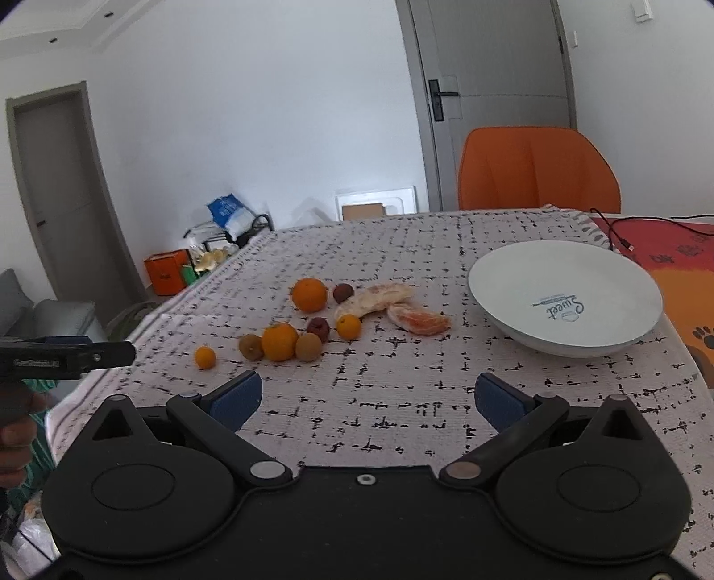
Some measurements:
**How much is the distance from pixel <375, 166> to pixel <441, 366>? In centimeters, please.**
169.0

**Farther one, pixel <537, 271> or pixel <563, 139>?**
pixel <563, 139>

**dist pixel <238, 262> to pixel <194, 240>? In centimeters, please.**
168.8

**Does pixel <194, 240> appear closer to the camera than pixel <441, 366> in this picture?**
No

**How far does pixel <375, 166> lie from the point of view of this shot? In centimeters, please.**
177.1

**Which one is deeper in the image, pixel <238, 262> or pixel <143, 289>?**
pixel <143, 289>

